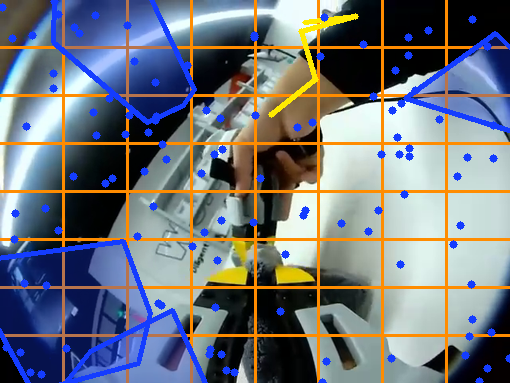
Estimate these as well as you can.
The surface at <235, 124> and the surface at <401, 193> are 3.101 m apart.
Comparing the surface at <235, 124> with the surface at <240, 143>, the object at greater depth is the surface at <235, 124>.
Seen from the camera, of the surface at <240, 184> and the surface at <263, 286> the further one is the surface at <240, 184>.
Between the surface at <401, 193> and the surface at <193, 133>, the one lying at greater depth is the surface at <193, 133>.
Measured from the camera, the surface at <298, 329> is 0.052 m away.
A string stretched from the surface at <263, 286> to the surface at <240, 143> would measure 0.154 m.
